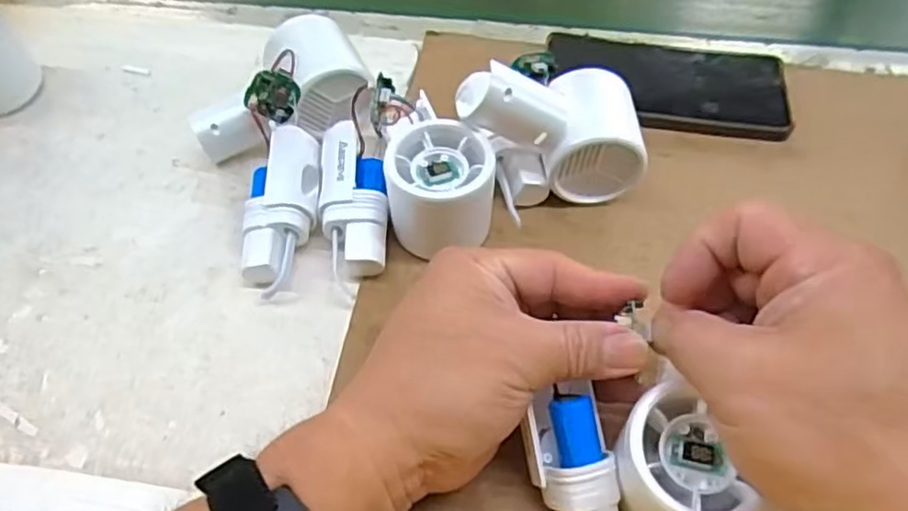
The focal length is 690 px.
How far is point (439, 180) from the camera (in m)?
0.355
